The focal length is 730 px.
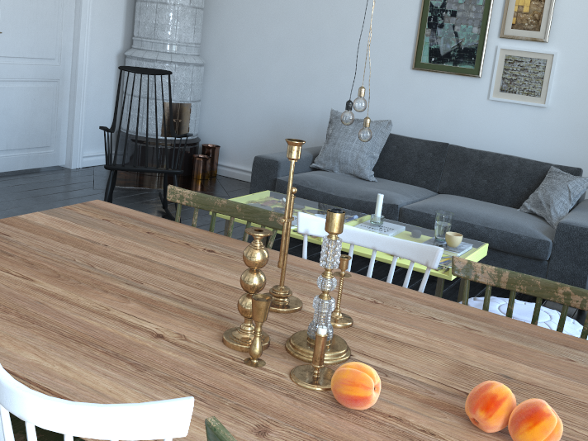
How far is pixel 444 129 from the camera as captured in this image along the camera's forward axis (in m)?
5.70

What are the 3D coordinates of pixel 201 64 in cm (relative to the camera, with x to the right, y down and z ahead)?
(-84, -141, 646)

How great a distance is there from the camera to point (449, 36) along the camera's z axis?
18.2ft

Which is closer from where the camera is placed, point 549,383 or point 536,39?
point 549,383

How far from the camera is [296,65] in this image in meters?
6.27

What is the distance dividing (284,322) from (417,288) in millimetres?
2718

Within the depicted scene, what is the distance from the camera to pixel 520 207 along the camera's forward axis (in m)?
4.96

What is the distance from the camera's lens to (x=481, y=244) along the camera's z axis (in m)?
12.5

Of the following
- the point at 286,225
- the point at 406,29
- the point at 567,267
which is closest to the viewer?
the point at 286,225

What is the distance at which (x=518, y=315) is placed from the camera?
2.91m

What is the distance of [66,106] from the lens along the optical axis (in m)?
6.21

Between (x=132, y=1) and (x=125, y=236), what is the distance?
4891mm

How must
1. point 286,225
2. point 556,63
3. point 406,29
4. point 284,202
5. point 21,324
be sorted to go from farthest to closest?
point 284,202
point 406,29
point 556,63
point 286,225
point 21,324

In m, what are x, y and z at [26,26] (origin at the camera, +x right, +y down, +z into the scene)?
(-2.12, -1.53, 5.65)

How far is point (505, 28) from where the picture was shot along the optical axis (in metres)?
5.33

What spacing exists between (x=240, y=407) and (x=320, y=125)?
5.10 meters

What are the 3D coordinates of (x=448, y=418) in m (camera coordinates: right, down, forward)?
(0.28, 0.36, 1.35)

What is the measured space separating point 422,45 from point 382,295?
413 centimetres

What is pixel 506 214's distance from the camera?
4740 mm

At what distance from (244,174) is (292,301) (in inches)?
195

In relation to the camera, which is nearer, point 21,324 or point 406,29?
point 21,324

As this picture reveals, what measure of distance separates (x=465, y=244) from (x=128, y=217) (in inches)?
404

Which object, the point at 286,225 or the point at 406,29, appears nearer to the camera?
the point at 286,225
